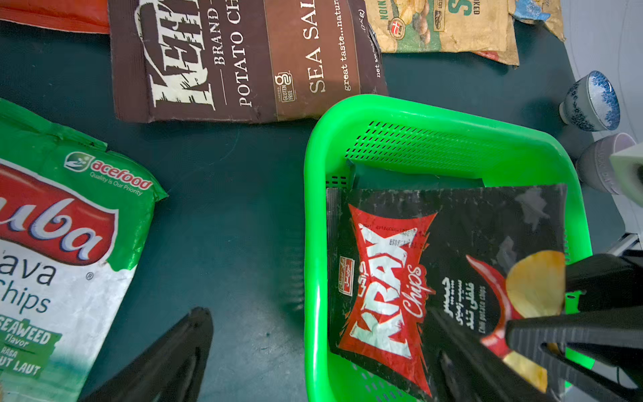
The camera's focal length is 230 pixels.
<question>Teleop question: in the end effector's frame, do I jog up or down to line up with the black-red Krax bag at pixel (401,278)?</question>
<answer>down</answer>
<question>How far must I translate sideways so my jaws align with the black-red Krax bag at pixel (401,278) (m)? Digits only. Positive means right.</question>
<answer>0.072</answer>
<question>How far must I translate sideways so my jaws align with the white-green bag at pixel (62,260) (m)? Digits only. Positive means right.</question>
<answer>-0.196</answer>
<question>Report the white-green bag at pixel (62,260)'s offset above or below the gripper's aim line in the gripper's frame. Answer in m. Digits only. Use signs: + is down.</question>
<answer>0.032</answer>
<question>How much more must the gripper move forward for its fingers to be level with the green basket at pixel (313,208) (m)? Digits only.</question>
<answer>0.081</answer>
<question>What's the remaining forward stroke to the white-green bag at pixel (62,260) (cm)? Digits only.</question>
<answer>7.0</answer>
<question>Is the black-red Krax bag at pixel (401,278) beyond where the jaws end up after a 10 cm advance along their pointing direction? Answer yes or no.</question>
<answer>no</answer>
